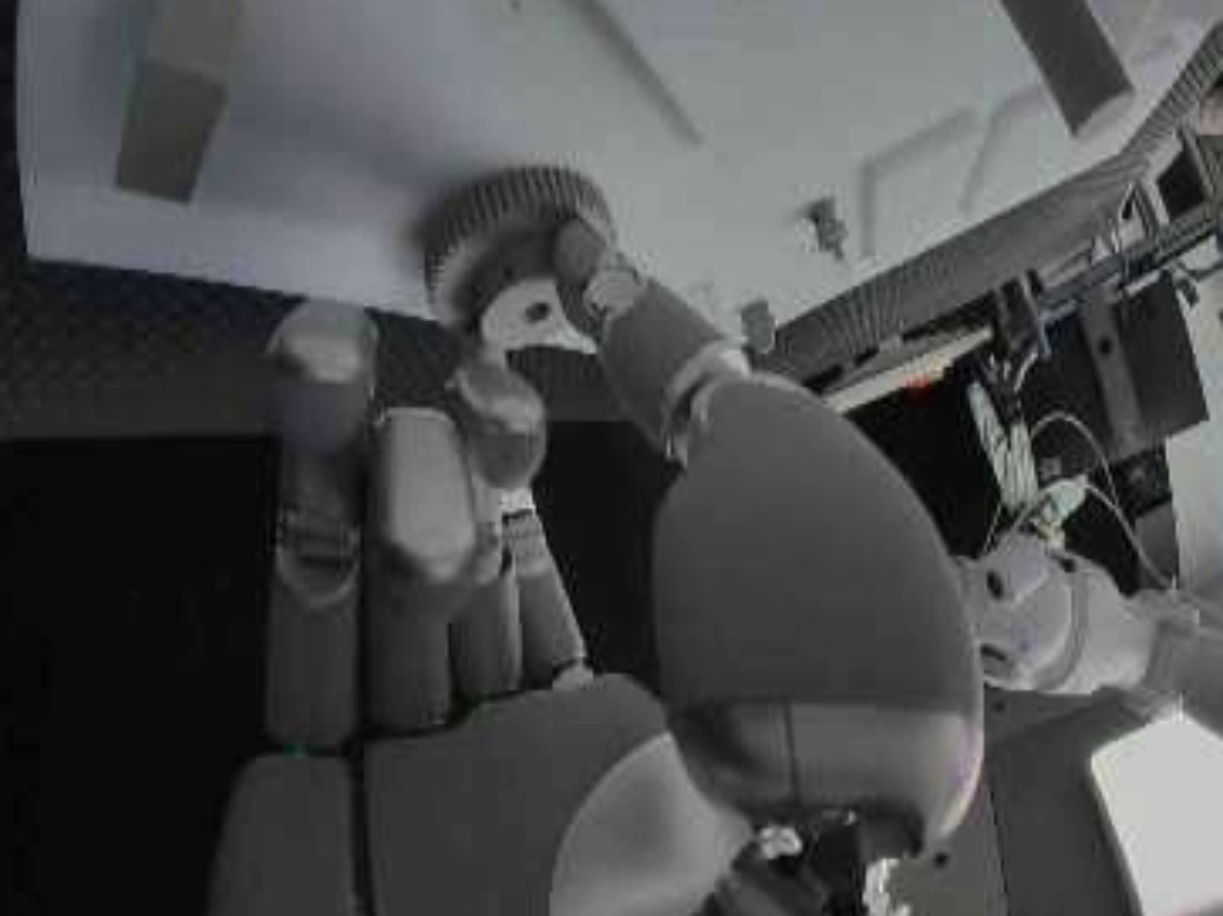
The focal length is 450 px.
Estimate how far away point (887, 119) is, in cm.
12.3
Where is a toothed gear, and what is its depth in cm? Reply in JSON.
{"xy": [496, 234], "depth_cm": 11.8}
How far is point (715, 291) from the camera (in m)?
0.224
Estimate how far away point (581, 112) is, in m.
0.100
